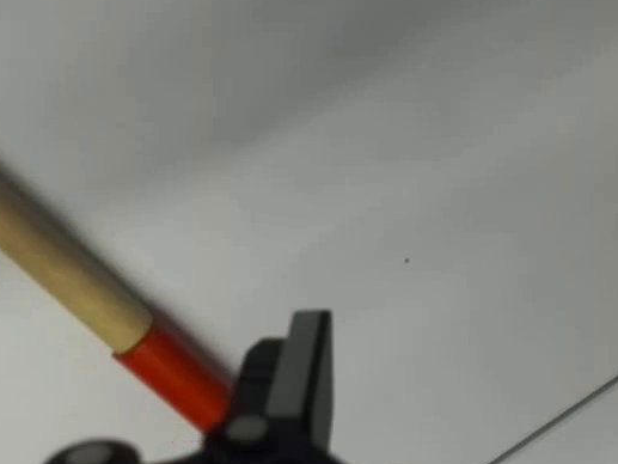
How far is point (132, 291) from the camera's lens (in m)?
0.245

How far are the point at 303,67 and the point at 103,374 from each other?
0.101 m

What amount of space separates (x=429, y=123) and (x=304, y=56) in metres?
0.041

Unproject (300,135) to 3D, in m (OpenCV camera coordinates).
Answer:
(-0.002, -0.026, 0.243)

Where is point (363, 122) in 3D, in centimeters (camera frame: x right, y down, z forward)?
(1.6, -3.1, 24.6)

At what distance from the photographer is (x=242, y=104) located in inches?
9.34

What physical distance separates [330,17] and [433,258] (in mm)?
78

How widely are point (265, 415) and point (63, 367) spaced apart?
0.140 m

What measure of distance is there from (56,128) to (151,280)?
1.86 inches

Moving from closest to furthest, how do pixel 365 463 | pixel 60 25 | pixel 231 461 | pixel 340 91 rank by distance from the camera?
pixel 231 461, pixel 60 25, pixel 340 91, pixel 365 463

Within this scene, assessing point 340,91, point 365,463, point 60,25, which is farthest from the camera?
point 365,463

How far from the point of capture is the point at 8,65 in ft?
0.728

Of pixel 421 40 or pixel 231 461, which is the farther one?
pixel 421 40

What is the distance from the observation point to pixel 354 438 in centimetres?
27.5

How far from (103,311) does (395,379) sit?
3.62 inches

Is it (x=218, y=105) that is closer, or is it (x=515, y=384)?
(x=218, y=105)

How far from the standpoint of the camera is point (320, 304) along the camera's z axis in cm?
25.9

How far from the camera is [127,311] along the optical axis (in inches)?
9.38

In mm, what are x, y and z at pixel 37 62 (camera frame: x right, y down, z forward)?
(-66, -41, 223)

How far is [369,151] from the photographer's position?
0.817 feet

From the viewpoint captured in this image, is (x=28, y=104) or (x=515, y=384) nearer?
(x=28, y=104)

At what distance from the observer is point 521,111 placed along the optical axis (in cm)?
25.6

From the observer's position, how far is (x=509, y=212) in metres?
0.265
